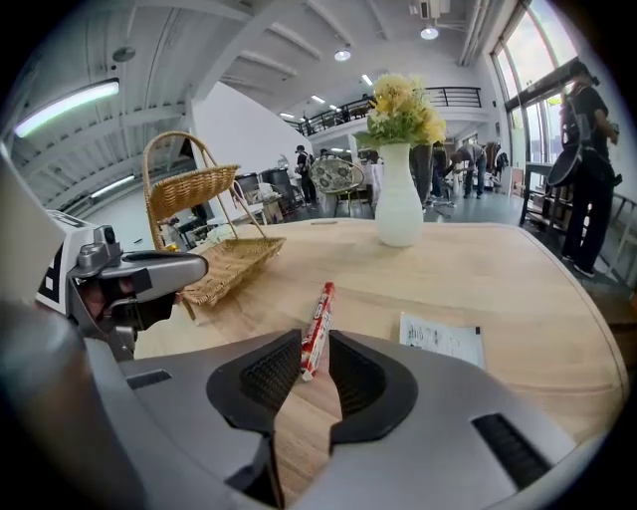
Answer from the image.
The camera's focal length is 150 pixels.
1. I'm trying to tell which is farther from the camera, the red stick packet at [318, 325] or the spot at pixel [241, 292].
Farther: the spot at pixel [241, 292]
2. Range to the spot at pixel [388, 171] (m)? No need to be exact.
0.25 metres from the camera.
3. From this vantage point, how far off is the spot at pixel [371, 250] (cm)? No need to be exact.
I'd say 31 centimetres.
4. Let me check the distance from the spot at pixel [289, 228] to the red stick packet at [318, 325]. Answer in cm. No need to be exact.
They're about 50 centimetres apart.
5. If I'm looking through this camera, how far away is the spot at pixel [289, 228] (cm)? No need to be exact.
Its depth is about 60 centimetres.
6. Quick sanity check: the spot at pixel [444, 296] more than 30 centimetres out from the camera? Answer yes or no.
No
